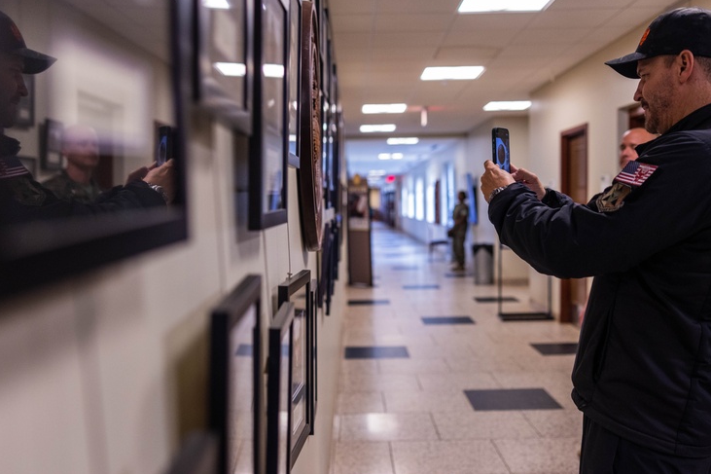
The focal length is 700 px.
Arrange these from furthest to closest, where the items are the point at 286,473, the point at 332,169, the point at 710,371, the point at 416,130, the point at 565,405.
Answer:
1. the point at 416,130
2. the point at 565,405
3. the point at 332,169
4. the point at 710,371
5. the point at 286,473

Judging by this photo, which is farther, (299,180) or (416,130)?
(416,130)

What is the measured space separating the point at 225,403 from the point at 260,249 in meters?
0.43

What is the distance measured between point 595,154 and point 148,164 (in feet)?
21.2

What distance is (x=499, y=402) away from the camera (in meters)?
4.39

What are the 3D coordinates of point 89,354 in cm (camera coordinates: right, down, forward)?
(-15, 6, 38)

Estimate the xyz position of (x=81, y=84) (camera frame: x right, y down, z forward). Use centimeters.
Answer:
(-21, -11, 53)

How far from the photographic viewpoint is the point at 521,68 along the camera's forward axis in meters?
7.19

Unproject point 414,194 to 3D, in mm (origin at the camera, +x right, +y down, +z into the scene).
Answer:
(2140, -1533, 25142)

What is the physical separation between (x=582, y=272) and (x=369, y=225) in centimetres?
901

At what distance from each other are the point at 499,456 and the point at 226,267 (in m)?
3.08

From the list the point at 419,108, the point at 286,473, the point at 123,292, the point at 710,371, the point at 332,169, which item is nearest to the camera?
the point at 123,292

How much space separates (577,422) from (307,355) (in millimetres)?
2953

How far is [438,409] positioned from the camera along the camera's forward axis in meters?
4.27

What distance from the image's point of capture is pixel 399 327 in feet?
23.2

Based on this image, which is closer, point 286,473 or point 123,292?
point 123,292

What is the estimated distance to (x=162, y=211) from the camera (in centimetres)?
44

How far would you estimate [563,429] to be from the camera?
12.6 feet

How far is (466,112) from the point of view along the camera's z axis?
10.7 m

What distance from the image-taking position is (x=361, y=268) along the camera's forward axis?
1049 centimetres

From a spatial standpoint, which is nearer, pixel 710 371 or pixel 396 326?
pixel 710 371

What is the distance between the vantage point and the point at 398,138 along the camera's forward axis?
48.6 feet

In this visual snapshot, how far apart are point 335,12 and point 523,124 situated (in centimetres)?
671
